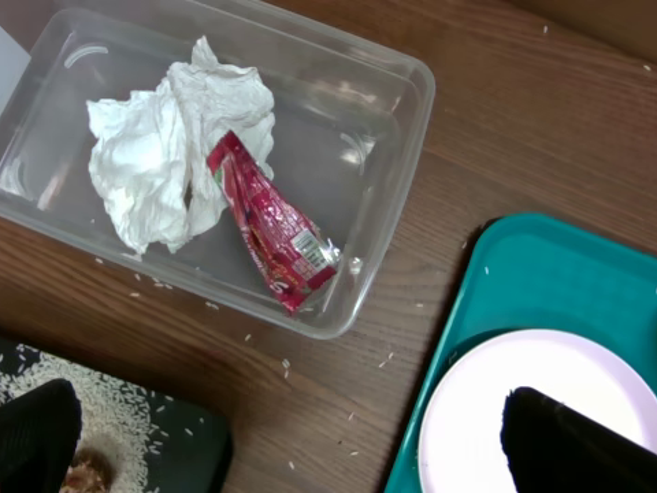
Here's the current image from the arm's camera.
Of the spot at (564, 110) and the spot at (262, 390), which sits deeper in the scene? The spot at (564, 110)
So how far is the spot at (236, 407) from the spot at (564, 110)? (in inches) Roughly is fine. About 15 inches
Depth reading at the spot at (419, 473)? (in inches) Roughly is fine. About 13 inches
